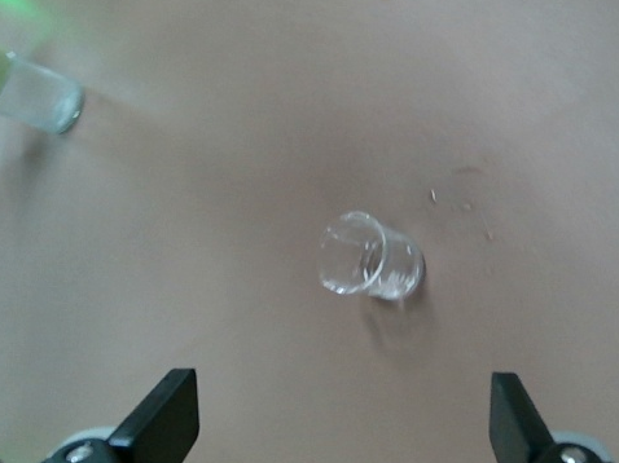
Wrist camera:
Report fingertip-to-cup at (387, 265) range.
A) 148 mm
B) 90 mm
A
